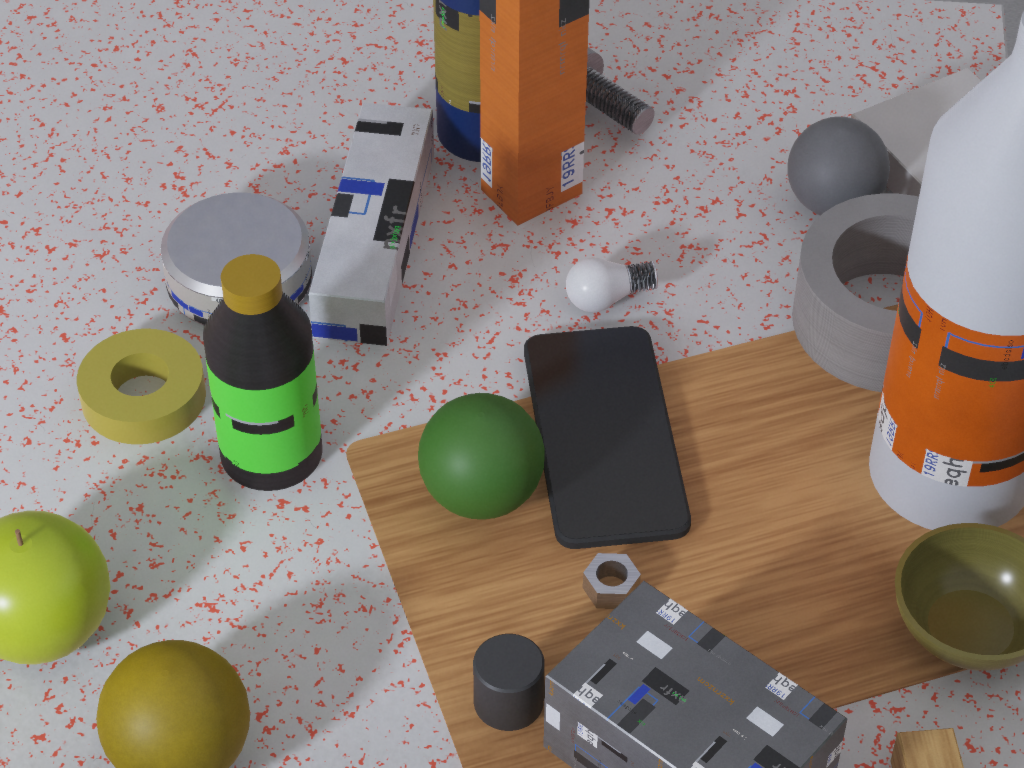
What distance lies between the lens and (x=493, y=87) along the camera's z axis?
51.14 inches

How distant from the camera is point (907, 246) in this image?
130.8 cm

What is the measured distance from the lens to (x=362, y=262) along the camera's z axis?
1.282 meters

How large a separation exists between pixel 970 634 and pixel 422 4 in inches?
23.08

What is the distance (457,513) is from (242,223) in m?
0.239

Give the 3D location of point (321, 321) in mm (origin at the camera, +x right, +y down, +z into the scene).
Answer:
(-108, -35, 1282)

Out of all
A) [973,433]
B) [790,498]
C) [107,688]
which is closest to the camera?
[107,688]

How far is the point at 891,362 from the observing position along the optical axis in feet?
3.807

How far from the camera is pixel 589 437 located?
48.54 inches

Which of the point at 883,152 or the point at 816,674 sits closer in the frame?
the point at 816,674

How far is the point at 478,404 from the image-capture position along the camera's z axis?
117.2cm

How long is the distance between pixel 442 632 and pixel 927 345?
11.18 inches

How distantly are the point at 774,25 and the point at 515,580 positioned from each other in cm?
48.2

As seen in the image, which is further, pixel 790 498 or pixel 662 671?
pixel 790 498

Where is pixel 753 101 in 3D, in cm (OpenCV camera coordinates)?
(15.3, -17.8, 143.0)

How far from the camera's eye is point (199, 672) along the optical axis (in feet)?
3.475

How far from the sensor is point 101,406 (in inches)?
48.58
